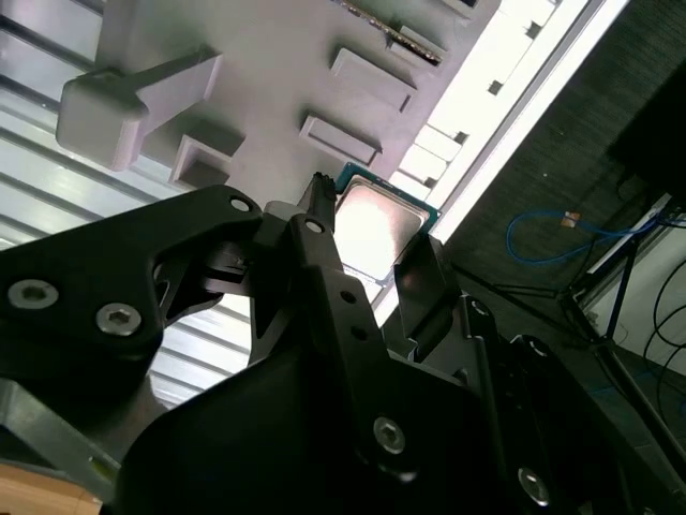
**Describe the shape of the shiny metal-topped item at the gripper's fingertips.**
It is flat and roughly square with rounded corners on its metal top.

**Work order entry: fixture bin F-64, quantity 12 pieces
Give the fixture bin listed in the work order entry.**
The fixture bin listed is F-64.

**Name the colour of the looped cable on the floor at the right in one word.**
Blue

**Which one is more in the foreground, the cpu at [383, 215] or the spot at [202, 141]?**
cpu at [383, 215]

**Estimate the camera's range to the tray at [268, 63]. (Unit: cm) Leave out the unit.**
28.0

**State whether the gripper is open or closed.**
Closed around an object

